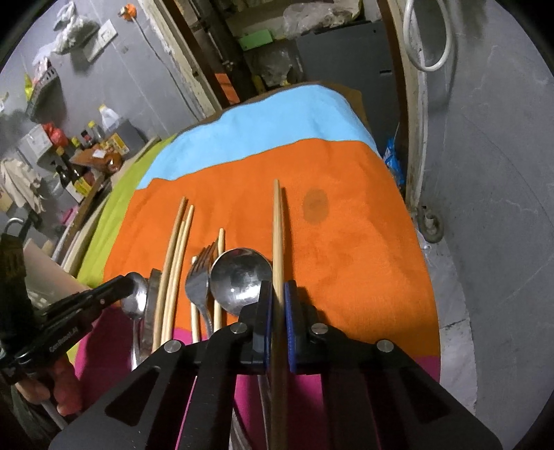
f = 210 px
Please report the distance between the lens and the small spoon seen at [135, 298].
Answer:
16.6 centimetres
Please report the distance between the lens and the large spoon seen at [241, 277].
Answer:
13.1 centimetres
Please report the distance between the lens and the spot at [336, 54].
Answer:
67.6 centimetres
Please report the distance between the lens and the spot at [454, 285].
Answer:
66.0 centimetres
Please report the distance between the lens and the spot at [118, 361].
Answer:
13.2 centimetres
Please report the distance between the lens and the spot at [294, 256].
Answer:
14.0 centimetres
